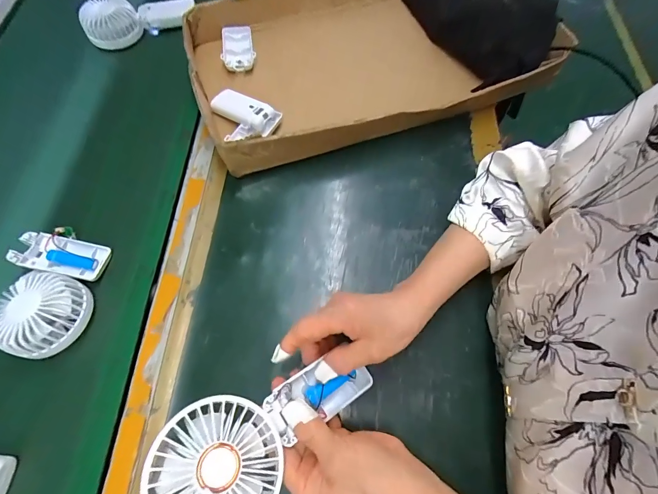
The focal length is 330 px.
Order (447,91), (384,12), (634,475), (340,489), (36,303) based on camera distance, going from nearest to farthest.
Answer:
(634,475), (340,489), (36,303), (384,12), (447,91)

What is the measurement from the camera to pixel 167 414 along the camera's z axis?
1.075 ft

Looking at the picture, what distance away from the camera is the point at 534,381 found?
0.850 feet

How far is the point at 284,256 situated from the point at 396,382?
0.616ft

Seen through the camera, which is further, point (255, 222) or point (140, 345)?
point (255, 222)

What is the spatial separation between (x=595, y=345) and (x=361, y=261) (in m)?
0.229

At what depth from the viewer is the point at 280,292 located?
392 mm

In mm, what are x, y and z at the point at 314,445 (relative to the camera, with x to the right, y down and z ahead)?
(-11, 145, 242)

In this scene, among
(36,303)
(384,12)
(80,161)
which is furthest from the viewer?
(384,12)

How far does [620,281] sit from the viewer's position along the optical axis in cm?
20.4

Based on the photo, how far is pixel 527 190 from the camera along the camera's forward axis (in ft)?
1.050

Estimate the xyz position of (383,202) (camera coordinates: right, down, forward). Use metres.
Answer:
(0.072, -0.058, 0.435)

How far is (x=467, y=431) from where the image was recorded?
1.070 feet

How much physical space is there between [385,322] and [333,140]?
0.836ft

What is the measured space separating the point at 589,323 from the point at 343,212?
0.270 metres

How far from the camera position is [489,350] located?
0.357 metres

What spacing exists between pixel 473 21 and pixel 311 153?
34.4cm

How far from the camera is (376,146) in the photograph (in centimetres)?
46.4

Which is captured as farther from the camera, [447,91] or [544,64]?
[447,91]

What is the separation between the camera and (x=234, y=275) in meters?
0.394

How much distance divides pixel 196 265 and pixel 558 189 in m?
0.373

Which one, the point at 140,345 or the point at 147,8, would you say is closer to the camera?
the point at 140,345

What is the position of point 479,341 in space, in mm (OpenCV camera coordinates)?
(163, 102, 360)
